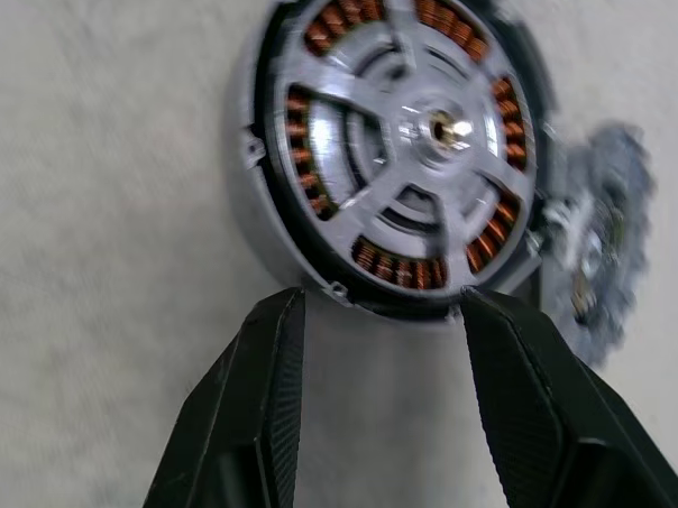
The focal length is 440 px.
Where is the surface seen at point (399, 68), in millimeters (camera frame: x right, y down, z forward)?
(14, -45, 107)

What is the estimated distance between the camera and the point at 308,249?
98 millimetres

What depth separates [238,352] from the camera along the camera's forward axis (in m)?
0.073

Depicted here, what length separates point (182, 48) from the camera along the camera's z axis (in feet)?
0.323

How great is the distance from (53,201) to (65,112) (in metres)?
0.018

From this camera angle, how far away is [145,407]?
93 mm

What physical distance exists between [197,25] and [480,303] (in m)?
0.088

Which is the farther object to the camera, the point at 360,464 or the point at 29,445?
the point at 360,464

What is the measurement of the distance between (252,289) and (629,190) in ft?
0.449

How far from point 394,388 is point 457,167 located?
0.199 feet

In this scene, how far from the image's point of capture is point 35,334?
0.085 meters

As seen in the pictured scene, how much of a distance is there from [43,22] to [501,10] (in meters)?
0.116

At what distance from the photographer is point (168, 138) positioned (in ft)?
0.319

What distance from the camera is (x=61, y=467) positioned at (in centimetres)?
8.6

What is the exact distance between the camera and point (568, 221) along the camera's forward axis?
5.43 inches

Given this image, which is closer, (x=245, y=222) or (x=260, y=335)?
(x=260, y=335)

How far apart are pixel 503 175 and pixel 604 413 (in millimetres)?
74

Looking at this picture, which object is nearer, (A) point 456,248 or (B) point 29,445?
(B) point 29,445

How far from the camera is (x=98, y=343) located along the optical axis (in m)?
0.090

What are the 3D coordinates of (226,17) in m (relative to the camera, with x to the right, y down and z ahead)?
(-0.026, -0.055, 0.101)

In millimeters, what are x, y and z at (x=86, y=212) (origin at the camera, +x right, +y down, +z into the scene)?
(-52, -9, 90)
